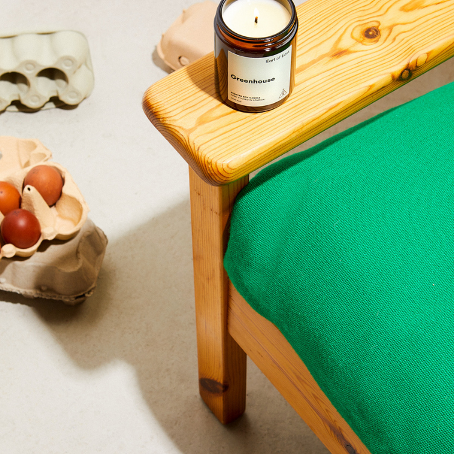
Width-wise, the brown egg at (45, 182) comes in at 4 cm.
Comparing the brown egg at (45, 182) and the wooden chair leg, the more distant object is the brown egg.
